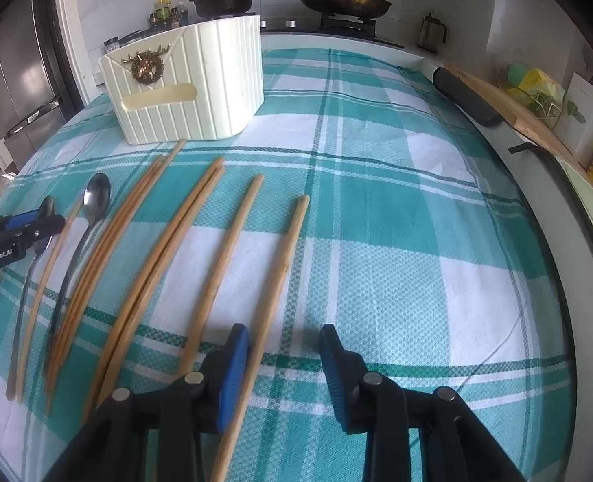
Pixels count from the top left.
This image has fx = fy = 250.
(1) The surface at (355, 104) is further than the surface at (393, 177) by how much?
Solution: 3.6 in.
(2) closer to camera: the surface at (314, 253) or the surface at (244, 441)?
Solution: The surface at (244, 441).
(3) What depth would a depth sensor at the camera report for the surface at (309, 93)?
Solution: 12.2 in.
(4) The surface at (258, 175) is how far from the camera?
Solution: 7.6 in.
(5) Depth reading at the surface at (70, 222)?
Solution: 6.5 in.
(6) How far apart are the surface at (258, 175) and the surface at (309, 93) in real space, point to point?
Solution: 8.0 in.
